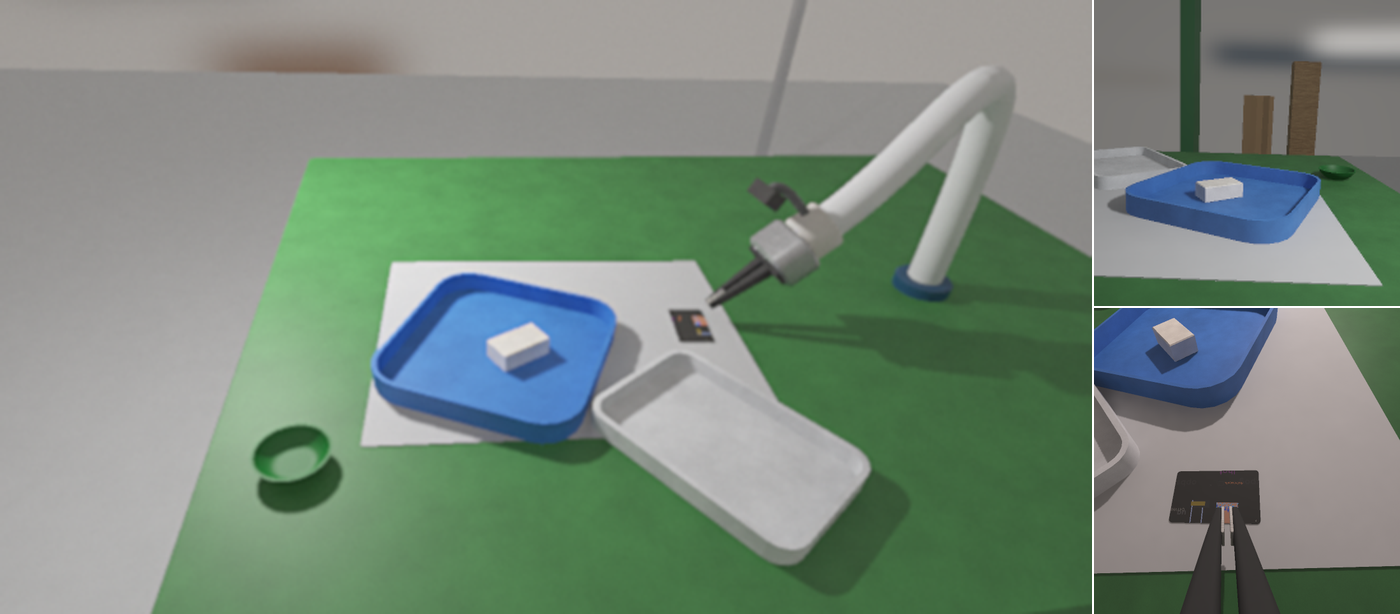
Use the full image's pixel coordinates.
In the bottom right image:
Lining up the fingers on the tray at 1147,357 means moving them 0.128 m left and 0.143 m up.
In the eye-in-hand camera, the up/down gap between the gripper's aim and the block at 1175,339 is 0.164 m up.
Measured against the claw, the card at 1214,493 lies left.
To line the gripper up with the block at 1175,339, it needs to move 0.073 m left.
